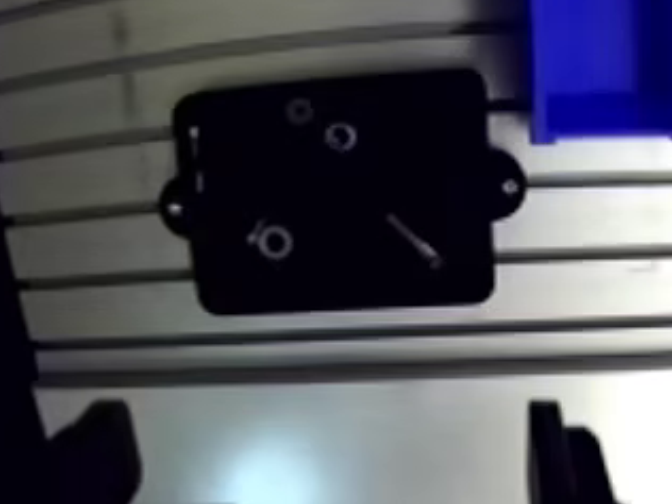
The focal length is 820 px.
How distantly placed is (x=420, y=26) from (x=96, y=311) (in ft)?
1.011

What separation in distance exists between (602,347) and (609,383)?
0.025m

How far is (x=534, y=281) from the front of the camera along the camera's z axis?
0.526 m

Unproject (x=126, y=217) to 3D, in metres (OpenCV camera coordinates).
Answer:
(-0.148, -0.025, 0.564)

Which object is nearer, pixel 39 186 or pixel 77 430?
pixel 77 430

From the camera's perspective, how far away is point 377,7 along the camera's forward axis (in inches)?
19.40

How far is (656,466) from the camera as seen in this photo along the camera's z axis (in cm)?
53.7

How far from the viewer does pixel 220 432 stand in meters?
0.591

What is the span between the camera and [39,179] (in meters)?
0.568

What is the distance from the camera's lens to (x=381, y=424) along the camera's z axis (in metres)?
0.567

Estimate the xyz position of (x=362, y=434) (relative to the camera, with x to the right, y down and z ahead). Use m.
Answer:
(0.018, 0.130, 0.572)

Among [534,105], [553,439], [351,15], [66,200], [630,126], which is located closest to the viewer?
[553,439]

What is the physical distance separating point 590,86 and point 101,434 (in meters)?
0.406

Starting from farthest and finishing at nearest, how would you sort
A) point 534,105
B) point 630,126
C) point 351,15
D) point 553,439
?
point 351,15, point 630,126, point 534,105, point 553,439

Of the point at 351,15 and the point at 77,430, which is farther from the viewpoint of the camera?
the point at 351,15

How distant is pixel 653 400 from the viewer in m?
0.524

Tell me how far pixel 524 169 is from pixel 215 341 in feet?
0.814

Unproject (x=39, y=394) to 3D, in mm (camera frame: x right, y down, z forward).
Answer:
(-237, 107, 609)

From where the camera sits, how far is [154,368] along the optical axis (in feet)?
1.956

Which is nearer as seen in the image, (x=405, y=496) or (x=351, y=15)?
(x=351, y=15)

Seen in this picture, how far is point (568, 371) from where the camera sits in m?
0.533

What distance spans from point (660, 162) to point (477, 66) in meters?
0.132

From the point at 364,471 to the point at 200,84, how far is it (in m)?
0.296
